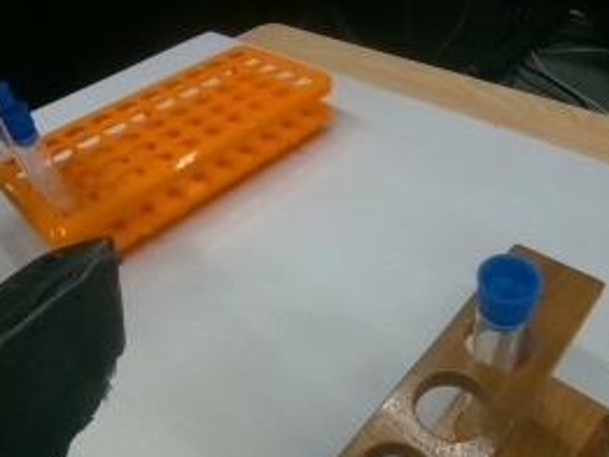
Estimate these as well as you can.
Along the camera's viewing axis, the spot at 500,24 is 62.2 inches out.
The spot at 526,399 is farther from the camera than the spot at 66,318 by 3.2 inches.
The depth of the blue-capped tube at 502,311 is 5.3 inches.
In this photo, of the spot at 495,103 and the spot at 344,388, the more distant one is the spot at 495,103.
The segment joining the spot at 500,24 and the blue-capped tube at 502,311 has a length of 66.6 inches.
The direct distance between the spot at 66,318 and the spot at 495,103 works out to 18.7 inches.
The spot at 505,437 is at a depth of 5.7 inches.
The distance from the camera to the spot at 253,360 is 10.8 inches.
